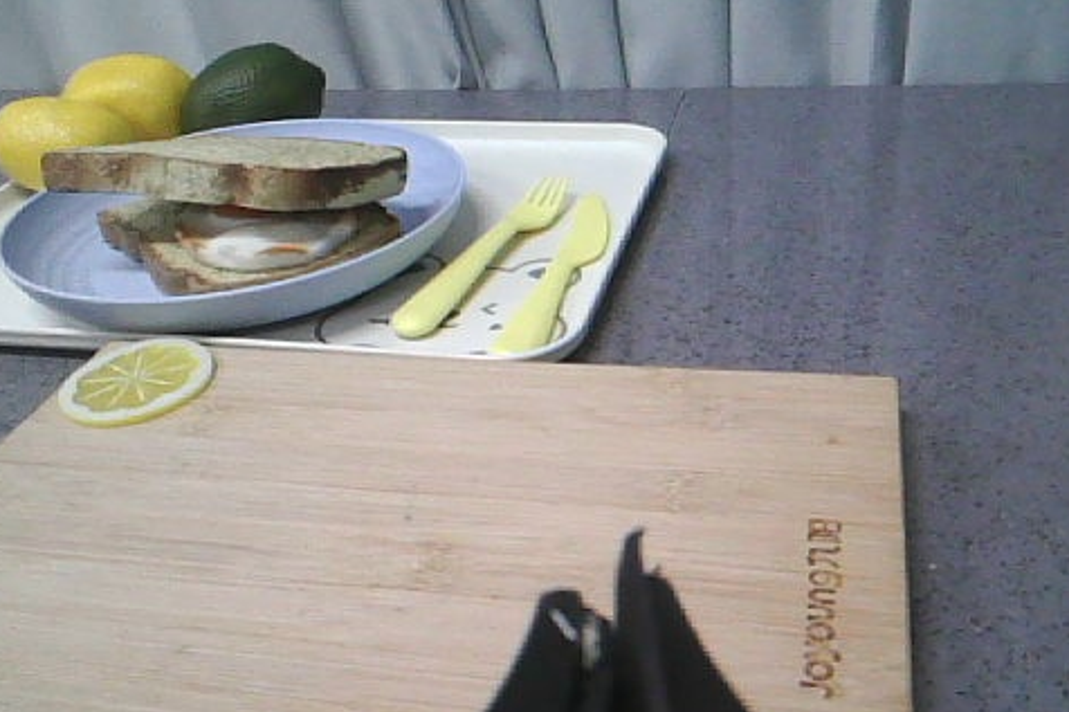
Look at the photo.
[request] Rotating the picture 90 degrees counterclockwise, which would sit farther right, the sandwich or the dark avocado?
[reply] the sandwich
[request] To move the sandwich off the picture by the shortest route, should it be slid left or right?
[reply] left
